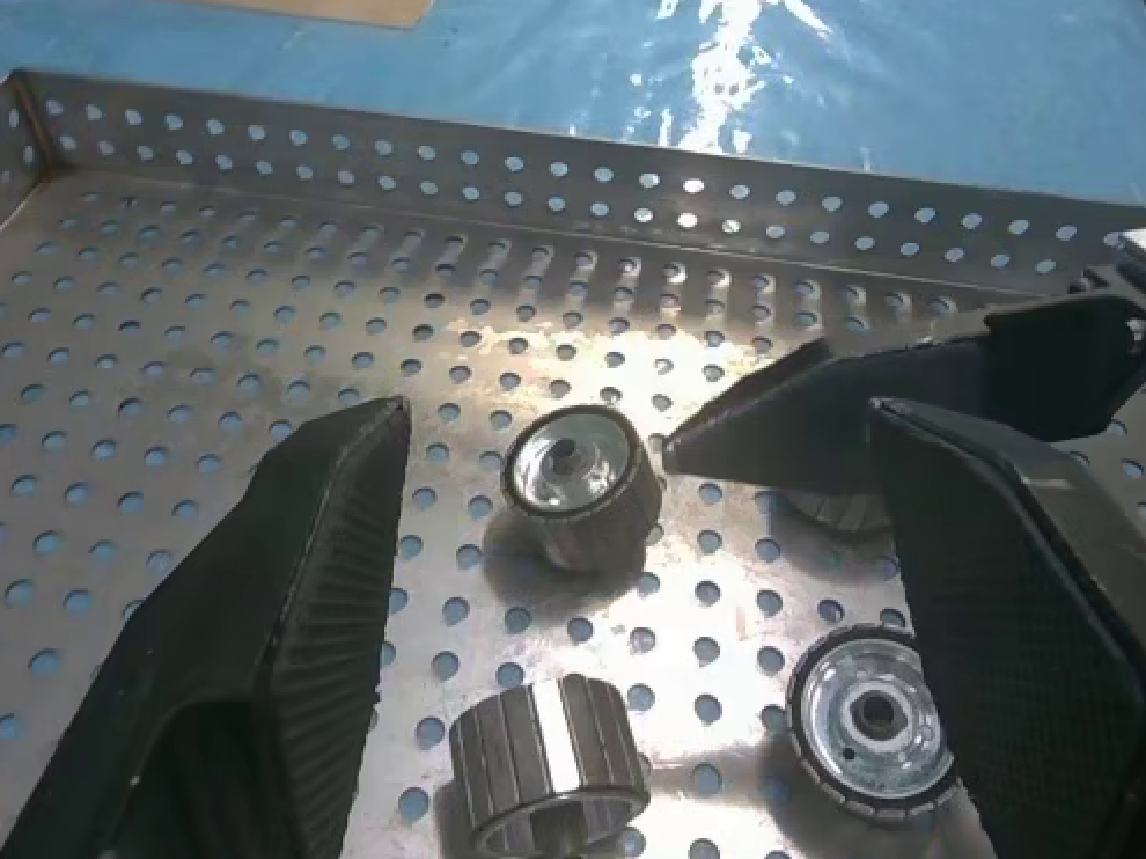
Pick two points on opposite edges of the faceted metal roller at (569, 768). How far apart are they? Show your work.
True size ≈ 3.2 cm
Edge pixels: (464, 793), (637, 753)
Size in the image = √((637 − 464)² + (793 − 753)²) = 178 px
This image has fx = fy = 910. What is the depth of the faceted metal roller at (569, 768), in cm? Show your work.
Distance = focal length × true size ÷ size in the image = 910 × 3.2 ÷ 178 = 16.4 cm
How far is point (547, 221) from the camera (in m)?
0.312
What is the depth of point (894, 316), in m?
0.286
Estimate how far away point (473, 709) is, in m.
0.168
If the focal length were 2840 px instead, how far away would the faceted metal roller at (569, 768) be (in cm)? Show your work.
Distance = focal length × true size ÷ size in the image = 2840 × 3.2 ÷ 178 = 51.1 cm
